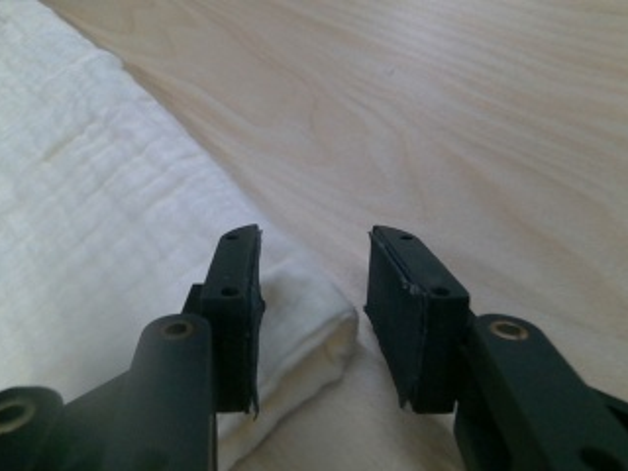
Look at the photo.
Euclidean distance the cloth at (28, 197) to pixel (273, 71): 106mm
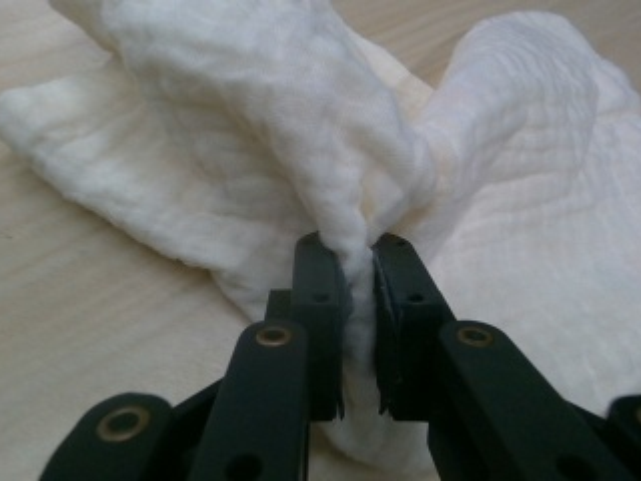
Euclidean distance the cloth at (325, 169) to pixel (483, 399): 54mm
